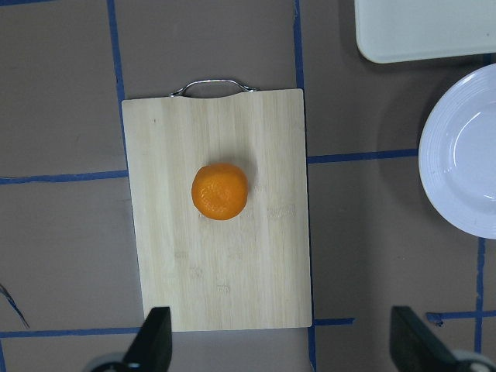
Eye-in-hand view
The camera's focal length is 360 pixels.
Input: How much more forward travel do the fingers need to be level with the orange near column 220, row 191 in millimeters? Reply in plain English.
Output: Something like 267 millimeters.
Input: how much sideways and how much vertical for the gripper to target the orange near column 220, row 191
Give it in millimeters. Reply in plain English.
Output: Shift 48 millimeters to the left and 25 millimeters up.
